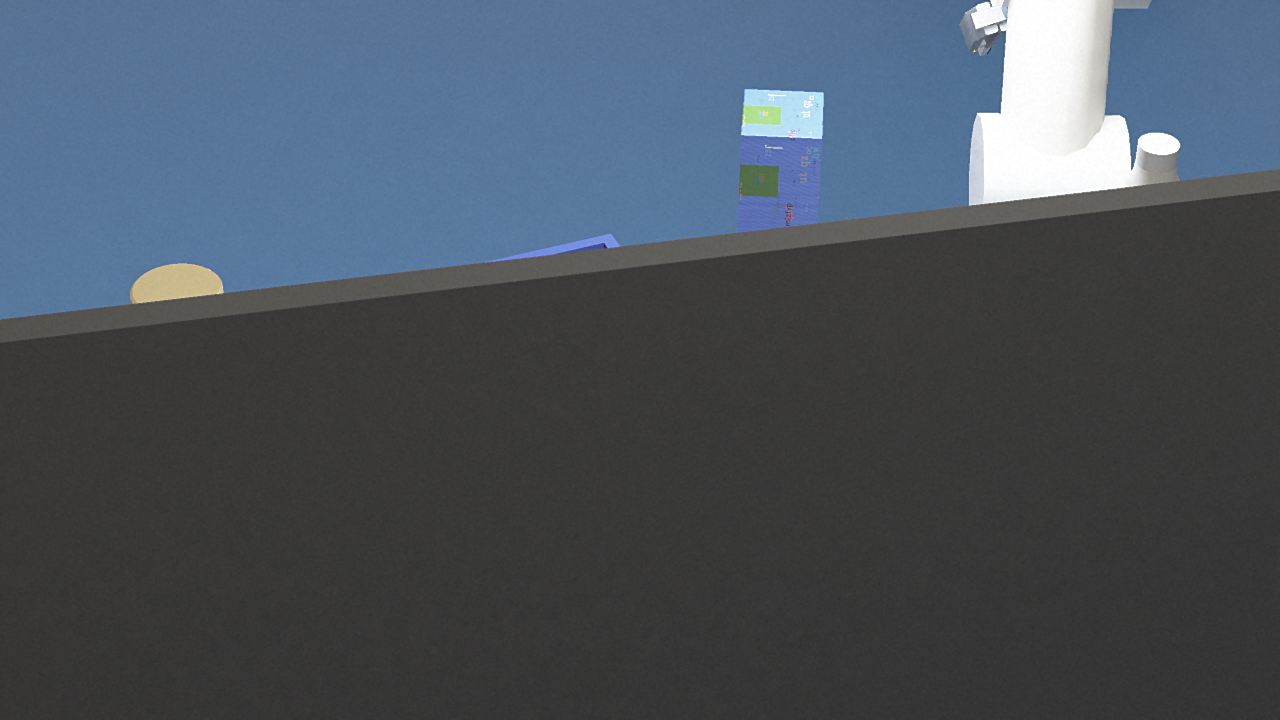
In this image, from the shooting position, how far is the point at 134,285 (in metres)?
2.08

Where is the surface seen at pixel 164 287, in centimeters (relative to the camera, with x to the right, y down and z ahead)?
(-38.2, -5.8, 207.5)

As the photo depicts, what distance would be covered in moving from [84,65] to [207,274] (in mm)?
2099

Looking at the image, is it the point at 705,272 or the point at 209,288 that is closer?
the point at 705,272

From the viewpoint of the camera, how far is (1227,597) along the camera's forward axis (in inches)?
61.73

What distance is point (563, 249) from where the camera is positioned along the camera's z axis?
2.11 metres

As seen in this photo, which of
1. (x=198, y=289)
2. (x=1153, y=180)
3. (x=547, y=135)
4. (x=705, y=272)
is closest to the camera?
(x=705, y=272)

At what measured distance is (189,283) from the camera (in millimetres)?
2080

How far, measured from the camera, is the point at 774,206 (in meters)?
2.12

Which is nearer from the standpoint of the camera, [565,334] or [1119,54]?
[565,334]

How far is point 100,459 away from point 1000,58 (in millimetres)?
2967

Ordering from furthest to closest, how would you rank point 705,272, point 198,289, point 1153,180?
point 198,289
point 1153,180
point 705,272

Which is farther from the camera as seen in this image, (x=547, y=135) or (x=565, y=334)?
(x=547, y=135)

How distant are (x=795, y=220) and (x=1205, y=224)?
2.468 feet

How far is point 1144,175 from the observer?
6.181ft

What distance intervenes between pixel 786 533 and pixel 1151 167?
0.56 meters

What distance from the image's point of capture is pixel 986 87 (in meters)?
4.04

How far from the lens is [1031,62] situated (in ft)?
6.68

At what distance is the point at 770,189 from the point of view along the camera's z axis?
82.94 inches

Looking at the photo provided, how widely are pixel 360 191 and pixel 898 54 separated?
920 mm

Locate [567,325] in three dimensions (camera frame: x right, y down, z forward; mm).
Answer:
(-38, -18, 1340)

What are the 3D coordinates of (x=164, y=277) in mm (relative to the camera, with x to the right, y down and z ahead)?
(-384, -67, 2086)

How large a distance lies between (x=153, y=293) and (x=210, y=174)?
1790mm
